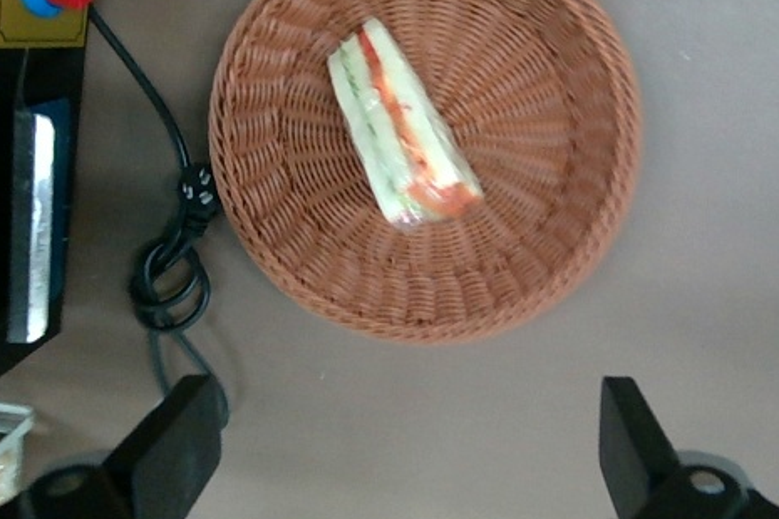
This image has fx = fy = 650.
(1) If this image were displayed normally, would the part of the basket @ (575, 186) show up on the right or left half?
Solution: Right.
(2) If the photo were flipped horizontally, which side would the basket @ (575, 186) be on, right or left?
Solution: Left.
